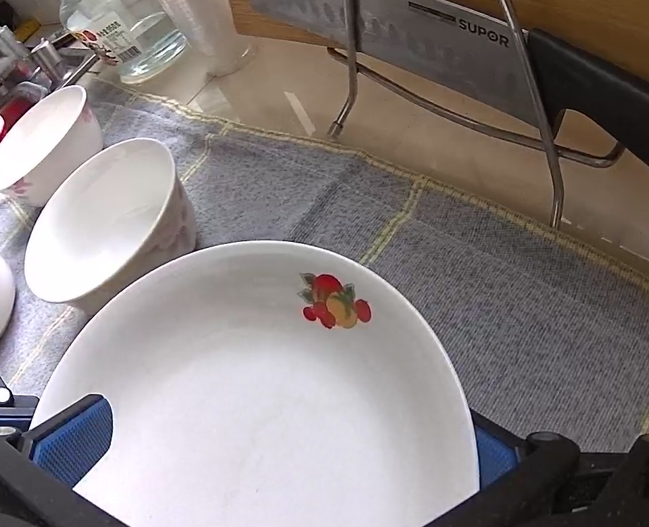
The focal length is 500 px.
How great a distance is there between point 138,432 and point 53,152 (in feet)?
0.808

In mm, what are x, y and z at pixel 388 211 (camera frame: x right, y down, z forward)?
(31, -25, 247)

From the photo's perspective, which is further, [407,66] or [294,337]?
[407,66]

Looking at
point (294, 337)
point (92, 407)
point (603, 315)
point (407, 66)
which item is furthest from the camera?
point (407, 66)

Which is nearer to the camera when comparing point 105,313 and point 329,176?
point 105,313

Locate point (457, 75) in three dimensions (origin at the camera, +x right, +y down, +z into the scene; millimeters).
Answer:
(58, -80, 201)

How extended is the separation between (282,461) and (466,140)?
184mm

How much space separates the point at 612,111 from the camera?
0.147 meters

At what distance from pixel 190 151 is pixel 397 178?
0.152m

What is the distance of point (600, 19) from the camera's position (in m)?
0.145

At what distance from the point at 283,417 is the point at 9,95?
723 millimetres

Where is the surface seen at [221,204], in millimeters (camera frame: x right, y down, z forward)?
(-61, -35, 295)

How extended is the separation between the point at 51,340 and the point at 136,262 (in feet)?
0.376

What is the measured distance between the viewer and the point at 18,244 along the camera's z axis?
361 millimetres

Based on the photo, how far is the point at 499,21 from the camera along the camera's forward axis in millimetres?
163

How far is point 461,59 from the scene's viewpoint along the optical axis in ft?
0.632

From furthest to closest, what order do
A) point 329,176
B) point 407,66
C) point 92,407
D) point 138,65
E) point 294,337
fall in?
point 138,65, point 329,176, point 407,66, point 294,337, point 92,407

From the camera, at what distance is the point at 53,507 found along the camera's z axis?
0.061m

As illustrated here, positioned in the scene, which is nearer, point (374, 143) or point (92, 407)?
point (92, 407)

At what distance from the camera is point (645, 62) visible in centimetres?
14.1

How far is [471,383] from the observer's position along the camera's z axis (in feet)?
0.624

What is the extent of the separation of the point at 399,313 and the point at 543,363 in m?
0.086

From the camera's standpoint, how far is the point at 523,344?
0.623 feet
